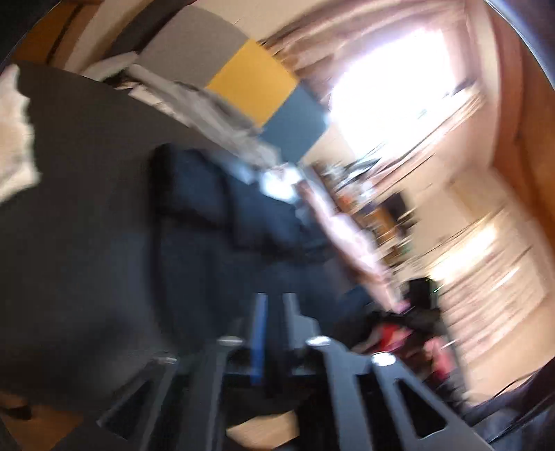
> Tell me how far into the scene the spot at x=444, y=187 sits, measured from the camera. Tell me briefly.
The spot at x=444, y=187 sits about 2635 mm away.
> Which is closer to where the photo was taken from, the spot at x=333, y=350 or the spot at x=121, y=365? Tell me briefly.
The nearer one is the spot at x=333, y=350.
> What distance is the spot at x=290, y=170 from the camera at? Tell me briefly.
The camera is 1159 mm from the spot at x=290, y=170.
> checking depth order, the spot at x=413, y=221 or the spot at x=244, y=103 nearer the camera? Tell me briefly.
The spot at x=244, y=103.
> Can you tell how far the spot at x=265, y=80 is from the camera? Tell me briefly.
836 mm, roughly.
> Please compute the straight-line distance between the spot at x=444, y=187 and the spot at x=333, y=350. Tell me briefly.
Just about 3934 mm.
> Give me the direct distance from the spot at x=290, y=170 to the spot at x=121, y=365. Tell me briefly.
It's about 1178 mm.
